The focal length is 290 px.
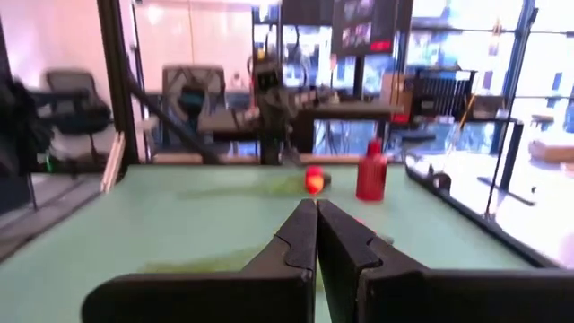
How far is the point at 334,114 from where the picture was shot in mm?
1101

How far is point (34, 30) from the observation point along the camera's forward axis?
2892 millimetres

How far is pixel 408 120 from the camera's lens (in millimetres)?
2360

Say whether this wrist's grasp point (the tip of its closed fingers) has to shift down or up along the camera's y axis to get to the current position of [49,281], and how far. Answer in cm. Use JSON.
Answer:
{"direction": "down", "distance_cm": 13.0}

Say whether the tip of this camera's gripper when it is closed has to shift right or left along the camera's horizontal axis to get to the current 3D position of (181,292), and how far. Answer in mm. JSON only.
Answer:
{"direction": "left", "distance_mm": 24}

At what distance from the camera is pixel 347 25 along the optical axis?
1336 mm

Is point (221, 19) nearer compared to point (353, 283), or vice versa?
point (353, 283)

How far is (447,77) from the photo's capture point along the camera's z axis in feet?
7.36

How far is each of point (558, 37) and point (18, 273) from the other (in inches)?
213.94

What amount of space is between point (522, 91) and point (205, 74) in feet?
13.76

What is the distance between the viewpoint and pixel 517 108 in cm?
399.5

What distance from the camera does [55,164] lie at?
0.75 m

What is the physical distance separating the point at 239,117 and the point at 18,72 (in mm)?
3381

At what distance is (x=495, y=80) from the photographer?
3914mm

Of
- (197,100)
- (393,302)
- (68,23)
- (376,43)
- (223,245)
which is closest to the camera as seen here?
(393,302)

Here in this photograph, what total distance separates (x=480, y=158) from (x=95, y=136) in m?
4.78

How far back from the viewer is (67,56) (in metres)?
3.14

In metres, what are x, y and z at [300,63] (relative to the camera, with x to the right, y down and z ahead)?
(0.087, -1.201, 3.557)

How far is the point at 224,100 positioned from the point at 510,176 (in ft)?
9.68

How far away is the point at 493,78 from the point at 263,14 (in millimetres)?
3172

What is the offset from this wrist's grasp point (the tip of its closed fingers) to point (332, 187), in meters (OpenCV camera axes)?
(0.083, 0.043, 0.584)

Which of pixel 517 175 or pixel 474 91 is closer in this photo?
pixel 474 91

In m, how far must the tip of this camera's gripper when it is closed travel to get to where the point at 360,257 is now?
0.04

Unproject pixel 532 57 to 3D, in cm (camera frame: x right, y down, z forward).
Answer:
(319.0, -137.9, 383.6)

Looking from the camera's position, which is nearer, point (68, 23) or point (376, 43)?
point (376, 43)

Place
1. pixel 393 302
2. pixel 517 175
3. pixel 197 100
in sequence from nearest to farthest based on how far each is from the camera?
pixel 393 302 < pixel 197 100 < pixel 517 175

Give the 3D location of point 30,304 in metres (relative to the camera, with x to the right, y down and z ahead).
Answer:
(-0.292, 0.159, 0.320)
